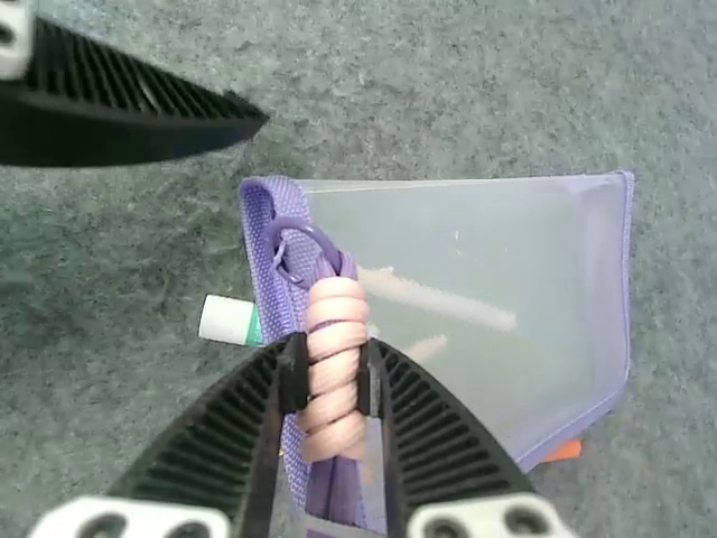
Question: I'd like the distance from the camera to the white-and-green stick @ 230,319.
Answer: Around 222 mm

Question: I'd like the distance from the camera to pixel 369,85.
Answer: Around 283 mm

Question: I'd like the distance from the camera to the pouch @ 482,280.
Answer: Around 262 mm

Question: I'd like the distance from the camera to pixel 221,25.
Answer: Around 269 mm

